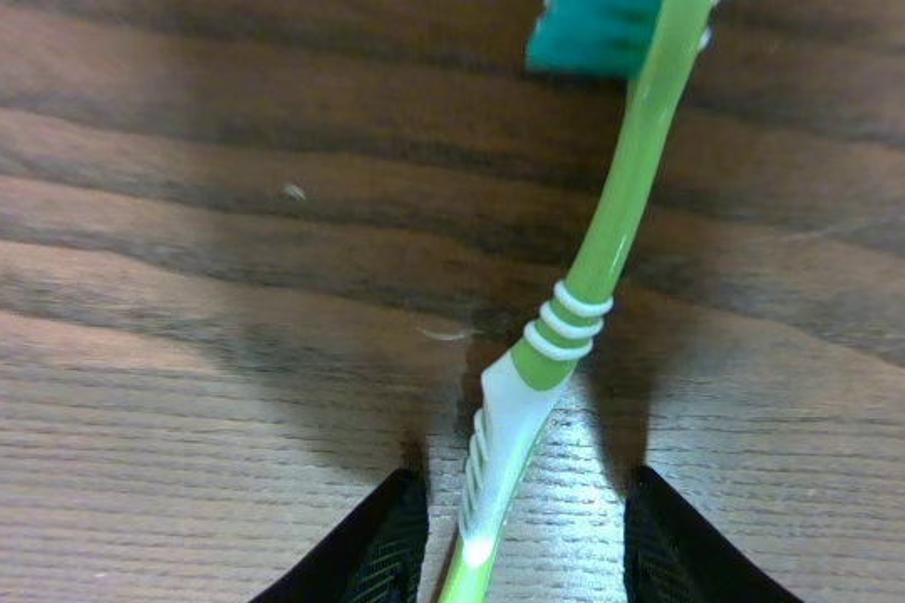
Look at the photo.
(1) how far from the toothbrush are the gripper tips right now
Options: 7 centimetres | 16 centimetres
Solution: 7 centimetres
